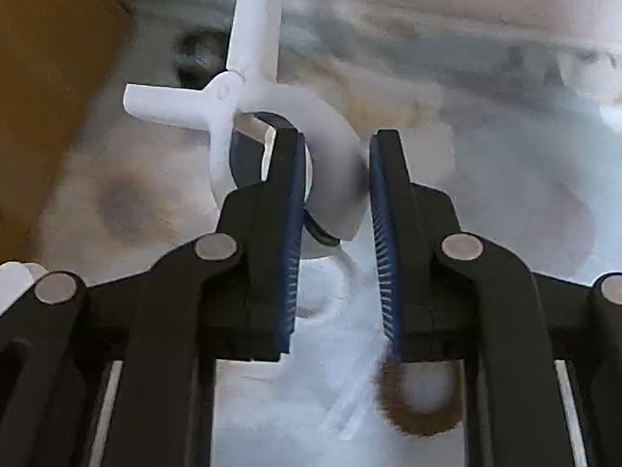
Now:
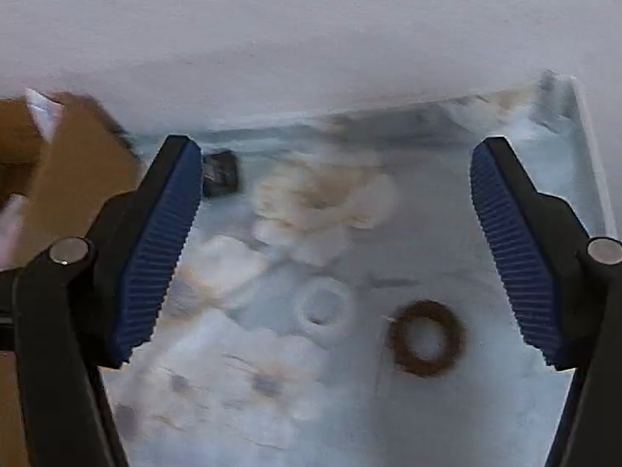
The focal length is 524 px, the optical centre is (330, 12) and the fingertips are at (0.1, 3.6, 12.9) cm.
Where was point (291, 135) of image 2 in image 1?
[327, 32]
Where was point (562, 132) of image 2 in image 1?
out of view
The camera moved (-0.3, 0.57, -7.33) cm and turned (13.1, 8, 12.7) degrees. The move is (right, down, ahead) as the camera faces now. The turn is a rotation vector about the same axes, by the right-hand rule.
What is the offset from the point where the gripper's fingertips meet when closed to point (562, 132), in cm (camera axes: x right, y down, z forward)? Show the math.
Match in image 1: out of view, so can't triangulate
Depth ≈ 30.8 cm
Right of the camera ≈ 15.0 cm
Down from the camera ≈ 7.7 cm
Offset = (right, down, depth) − fingertips = (15.0, 7.7, 30.8) − (0.1, 3.6, 12.9) = (14.9, 4.1, 17.9) cm
Between the fingers? no
